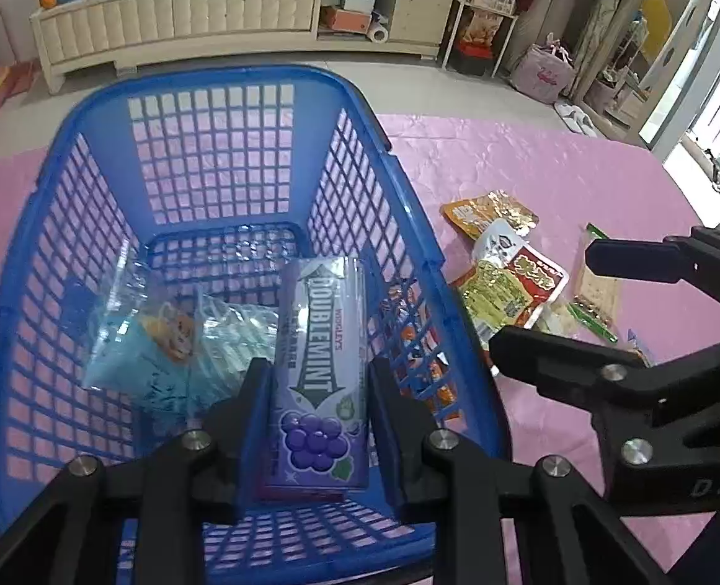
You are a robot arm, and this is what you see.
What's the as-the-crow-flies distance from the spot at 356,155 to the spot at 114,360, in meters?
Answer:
About 0.155 m.
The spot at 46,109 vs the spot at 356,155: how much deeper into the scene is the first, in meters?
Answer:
About 0.713 m.
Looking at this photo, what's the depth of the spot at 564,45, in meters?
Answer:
About 1.410 m.
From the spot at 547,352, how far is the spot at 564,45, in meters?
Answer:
About 2.056 m.
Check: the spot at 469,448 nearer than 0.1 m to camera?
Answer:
Yes.
